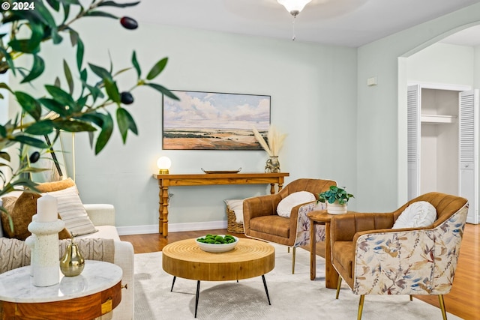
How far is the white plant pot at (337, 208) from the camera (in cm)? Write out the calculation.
Edge pixels: (326, 208), (346, 207)
Physical size ≈ 16.8 cm
Size in the image = √((346 - 326)² + (208 - 207)²) = 20 px
Focal length ≈ 410 px
Depth = focal length × physical size / size in the image = 410 × 16.8 / 20 = 344.4 cm
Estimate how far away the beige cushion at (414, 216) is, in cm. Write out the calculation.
Edge pixels: (396, 219), (437, 216)
Physical size ≈ 27.3 cm
Size in the image = √((437 - 396)² + (219 - 216)²) = 41 px
Depth = focal length × physical size / size in the image = 410 × 27.3 / 41 = 273.0 cm
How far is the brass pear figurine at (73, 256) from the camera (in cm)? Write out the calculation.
Edge pixels: (72, 235), (68, 276)
Physical size ≈ 17.9 cm
Size in the image = √((72 - 68)² + (276 - 235)²) = 41 px
Depth = focal length × physical size / size in the image = 410 × 17.9 / 41 = 179.0 cm
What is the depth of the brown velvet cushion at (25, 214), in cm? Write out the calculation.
Edge pixels: (2, 234), (70, 234)
Physical size ≈ 36.0 cm
Size in the image = 70 - 2 = 68 px
Depth = focal length × physical size / size in the image = 410 × 36.0 / 68 = 217.1 cm
